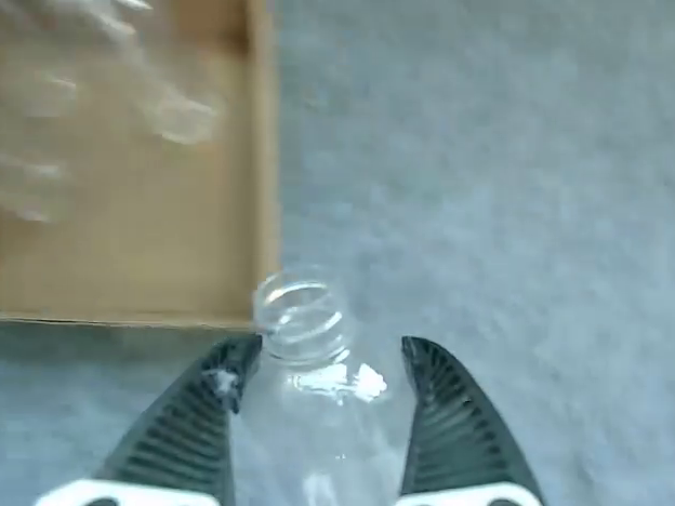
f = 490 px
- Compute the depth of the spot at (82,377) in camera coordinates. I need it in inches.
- That's 9.7in.
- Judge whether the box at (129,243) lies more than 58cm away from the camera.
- No.
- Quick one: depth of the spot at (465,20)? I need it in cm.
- Estimated at 27.4cm.
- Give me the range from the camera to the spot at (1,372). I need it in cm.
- That's 24.5cm.
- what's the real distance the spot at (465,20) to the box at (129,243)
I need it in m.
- ~0.220m
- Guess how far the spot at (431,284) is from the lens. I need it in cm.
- It's about 25.8cm away.
